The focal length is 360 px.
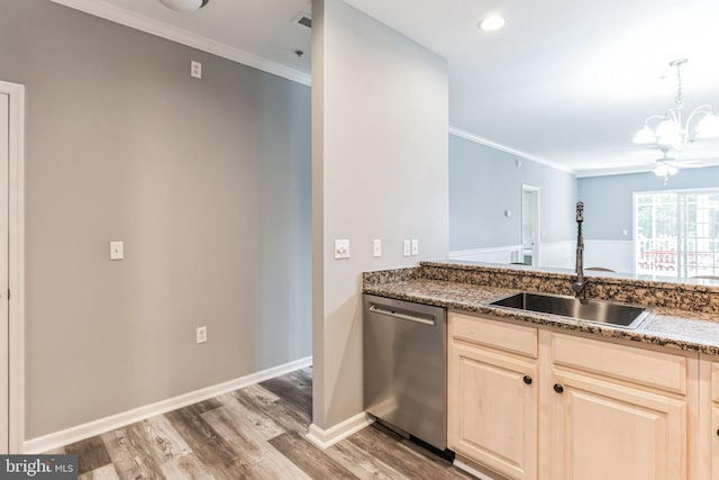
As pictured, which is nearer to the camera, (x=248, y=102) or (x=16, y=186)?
(x=16, y=186)

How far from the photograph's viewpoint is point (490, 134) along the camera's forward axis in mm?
5531

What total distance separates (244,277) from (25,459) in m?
1.59

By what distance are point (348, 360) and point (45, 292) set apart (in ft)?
6.01

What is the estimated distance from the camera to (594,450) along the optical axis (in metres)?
1.48

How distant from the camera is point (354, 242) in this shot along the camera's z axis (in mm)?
2324

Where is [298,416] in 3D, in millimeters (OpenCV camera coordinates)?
(-418, 1205, 2477)

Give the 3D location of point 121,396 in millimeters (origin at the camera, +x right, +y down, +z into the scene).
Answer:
(-1560, 1026, 2381)

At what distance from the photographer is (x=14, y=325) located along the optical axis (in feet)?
6.54

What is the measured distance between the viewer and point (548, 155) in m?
7.25

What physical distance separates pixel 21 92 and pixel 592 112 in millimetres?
5458

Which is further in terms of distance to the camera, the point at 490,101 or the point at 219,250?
the point at 490,101

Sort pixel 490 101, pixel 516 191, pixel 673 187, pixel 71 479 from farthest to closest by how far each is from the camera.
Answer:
pixel 673 187
pixel 516 191
pixel 490 101
pixel 71 479

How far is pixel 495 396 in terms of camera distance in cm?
178

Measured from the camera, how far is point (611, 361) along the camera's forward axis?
4.69 ft

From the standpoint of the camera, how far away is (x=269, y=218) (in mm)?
3115

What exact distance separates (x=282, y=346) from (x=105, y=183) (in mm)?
1845

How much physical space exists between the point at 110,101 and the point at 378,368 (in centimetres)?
241

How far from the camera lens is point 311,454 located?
2.06m

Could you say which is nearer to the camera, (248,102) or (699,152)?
(248,102)

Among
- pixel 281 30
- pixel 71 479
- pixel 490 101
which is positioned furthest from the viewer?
pixel 490 101

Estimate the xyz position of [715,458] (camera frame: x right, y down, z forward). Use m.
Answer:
(1.21, 0.74, 1.23)

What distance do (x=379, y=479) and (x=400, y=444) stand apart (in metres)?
0.34
